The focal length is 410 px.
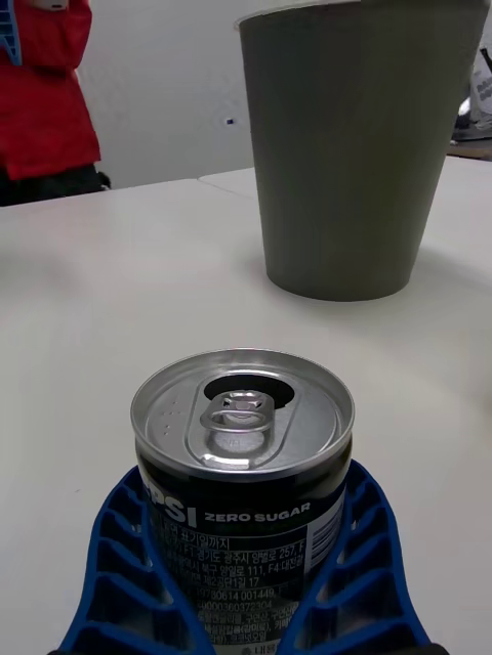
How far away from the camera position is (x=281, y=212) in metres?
0.36

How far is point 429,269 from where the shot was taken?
0.44 meters

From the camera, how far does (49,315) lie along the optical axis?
1.232ft

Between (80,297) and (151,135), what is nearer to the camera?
(80,297)

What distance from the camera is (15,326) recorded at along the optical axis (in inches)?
14.06

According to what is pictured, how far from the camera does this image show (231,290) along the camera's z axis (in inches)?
16.36

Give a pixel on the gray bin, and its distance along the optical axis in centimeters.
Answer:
(347,154), 30.7 centimeters

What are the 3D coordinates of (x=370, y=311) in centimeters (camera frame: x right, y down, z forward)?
(11.7, -1.7, 36.6)

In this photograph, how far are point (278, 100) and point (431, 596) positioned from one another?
0.33 metres

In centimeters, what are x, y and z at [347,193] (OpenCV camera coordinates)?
(8.6, -11.1, 32.6)

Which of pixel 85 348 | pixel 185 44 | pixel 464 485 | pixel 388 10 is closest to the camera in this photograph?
pixel 464 485

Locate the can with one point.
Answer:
(242, 430)

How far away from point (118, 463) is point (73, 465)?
25 mm

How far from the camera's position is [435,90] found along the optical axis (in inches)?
11.28

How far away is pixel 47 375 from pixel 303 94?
0.917 feet

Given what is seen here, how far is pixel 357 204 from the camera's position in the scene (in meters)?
0.33

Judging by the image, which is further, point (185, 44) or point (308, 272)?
point (185, 44)

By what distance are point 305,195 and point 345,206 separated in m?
0.04

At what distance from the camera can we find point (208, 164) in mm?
1833
